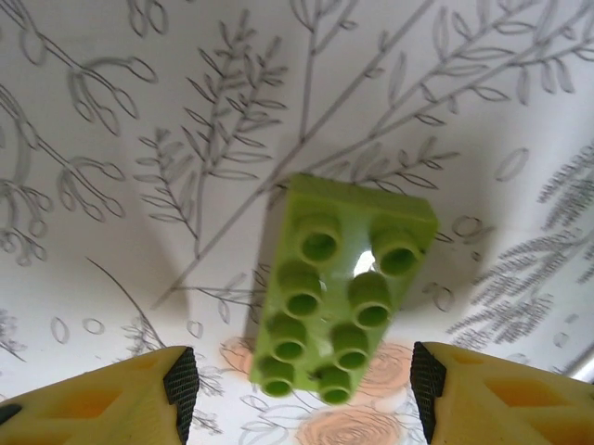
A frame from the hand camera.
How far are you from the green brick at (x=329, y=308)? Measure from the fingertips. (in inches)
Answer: approximately 0.6 in
